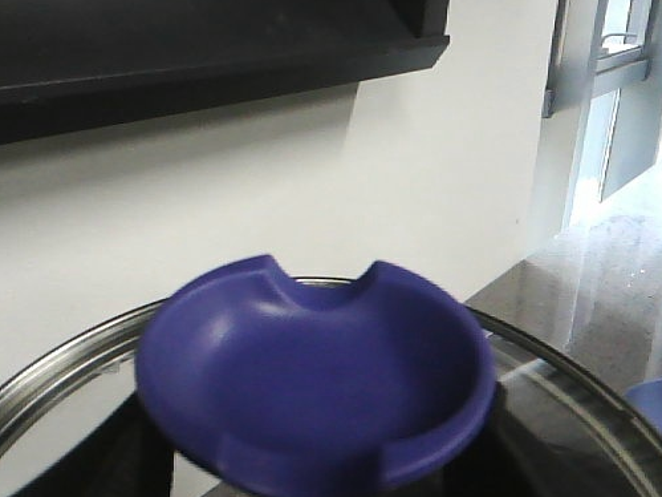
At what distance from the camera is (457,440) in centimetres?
8.8

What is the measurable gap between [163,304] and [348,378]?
3.3 cm

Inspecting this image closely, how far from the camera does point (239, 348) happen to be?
110mm

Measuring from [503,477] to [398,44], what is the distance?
1.211 feet

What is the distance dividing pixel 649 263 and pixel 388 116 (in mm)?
526

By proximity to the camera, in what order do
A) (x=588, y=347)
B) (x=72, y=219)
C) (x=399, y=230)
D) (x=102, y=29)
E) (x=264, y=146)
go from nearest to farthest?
1. (x=102, y=29)
2. (x=72, y=219)
3. (x=264, y=146)
4. (x=399, y=230)
5. (x=588, y=347)

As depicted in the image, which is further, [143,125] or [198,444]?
[143,125]

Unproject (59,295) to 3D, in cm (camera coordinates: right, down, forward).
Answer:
(-14.4, 2.5, 34.6)

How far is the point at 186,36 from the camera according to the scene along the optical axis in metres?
0.306

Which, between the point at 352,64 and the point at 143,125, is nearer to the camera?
the point at 143,125

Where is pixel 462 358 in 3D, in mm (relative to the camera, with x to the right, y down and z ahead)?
(21, 17, 103)

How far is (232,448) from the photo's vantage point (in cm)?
8.6

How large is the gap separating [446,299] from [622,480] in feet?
0.252

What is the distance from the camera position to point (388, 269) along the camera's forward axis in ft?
0.391

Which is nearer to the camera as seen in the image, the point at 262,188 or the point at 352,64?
the point at 352,64

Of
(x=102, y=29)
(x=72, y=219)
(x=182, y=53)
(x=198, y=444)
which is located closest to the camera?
(x=198, y=444)

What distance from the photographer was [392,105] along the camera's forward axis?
0.549 metres

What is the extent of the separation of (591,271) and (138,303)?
65.8 centimetres

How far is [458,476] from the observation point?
0.344 feet

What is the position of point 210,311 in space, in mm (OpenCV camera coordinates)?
(-21, 11, 112)

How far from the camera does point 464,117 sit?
0.658 metres

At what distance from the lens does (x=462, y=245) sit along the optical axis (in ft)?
2.409

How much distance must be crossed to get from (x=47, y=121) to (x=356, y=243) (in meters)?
0.342
